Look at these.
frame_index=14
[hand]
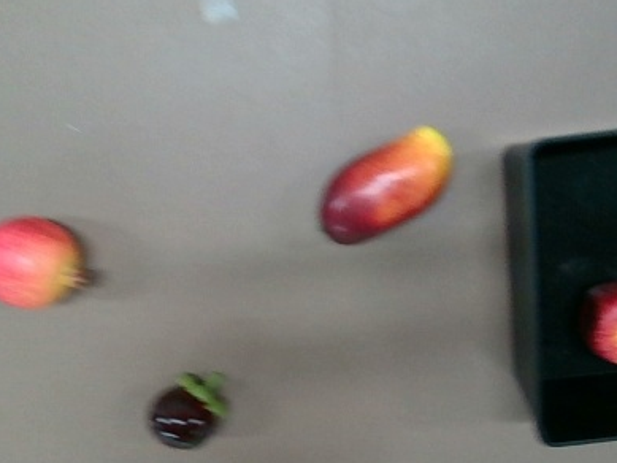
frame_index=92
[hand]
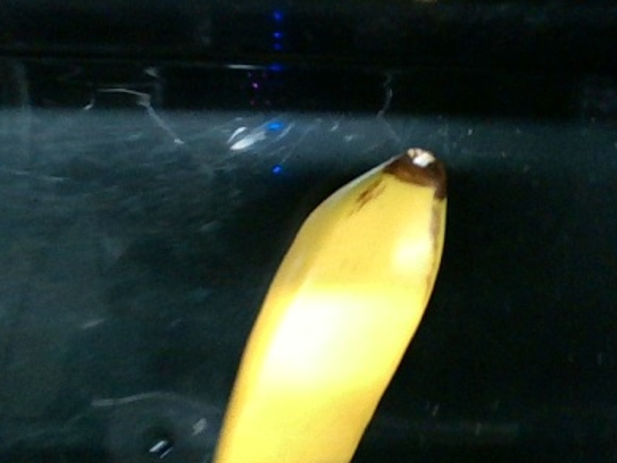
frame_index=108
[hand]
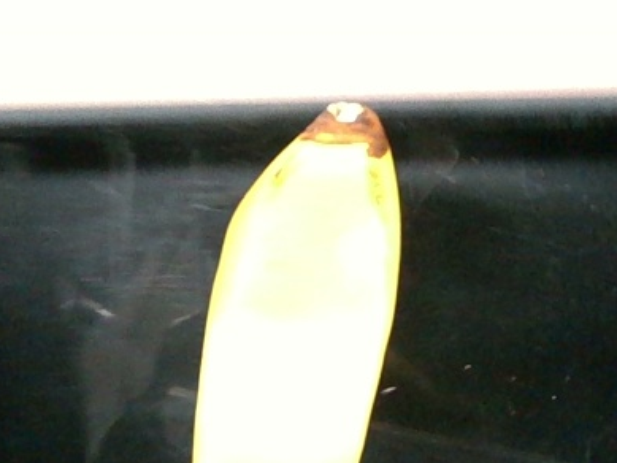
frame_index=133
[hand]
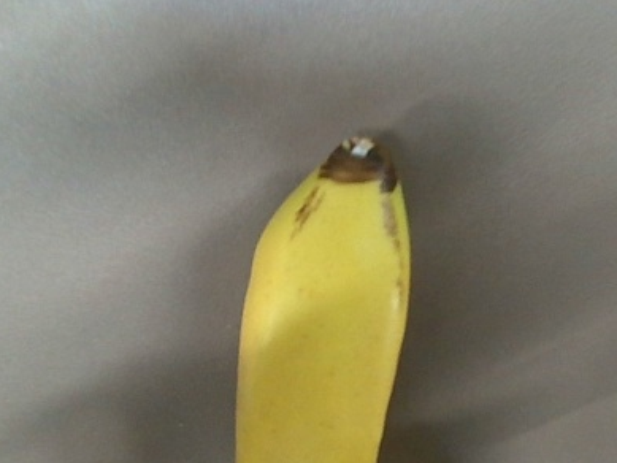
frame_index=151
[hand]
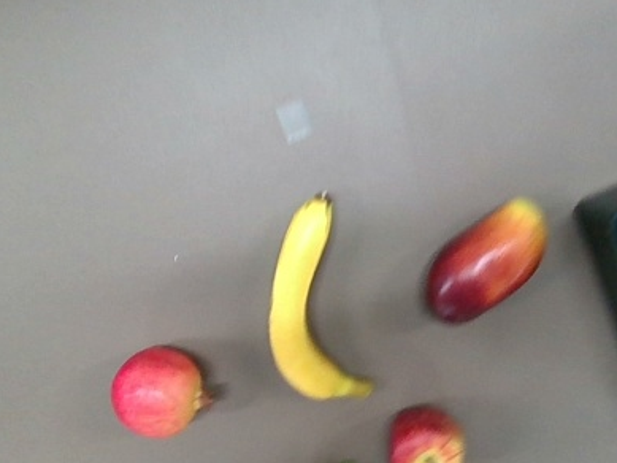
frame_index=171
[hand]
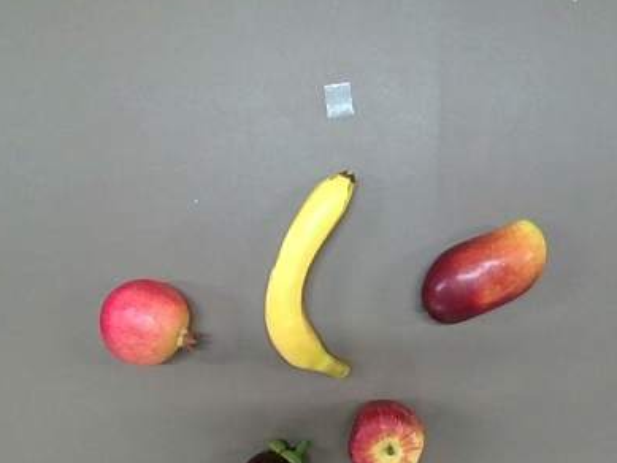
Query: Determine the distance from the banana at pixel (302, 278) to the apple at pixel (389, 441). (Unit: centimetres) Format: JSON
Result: {"result_cm": 16.3}
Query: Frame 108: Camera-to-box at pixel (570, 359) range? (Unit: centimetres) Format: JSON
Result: {"result_cm": 23.5}
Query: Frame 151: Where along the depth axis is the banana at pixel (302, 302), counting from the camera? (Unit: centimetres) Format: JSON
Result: {"result_cm": 53.4}
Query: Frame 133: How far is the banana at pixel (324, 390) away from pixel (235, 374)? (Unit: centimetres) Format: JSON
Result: {"result_cm": 4.2}
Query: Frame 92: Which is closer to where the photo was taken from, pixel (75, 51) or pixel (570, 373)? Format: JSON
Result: {"result": "pixel (75, 51)"}
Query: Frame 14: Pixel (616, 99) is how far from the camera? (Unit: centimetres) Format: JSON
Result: {"result_cm": 51.8}
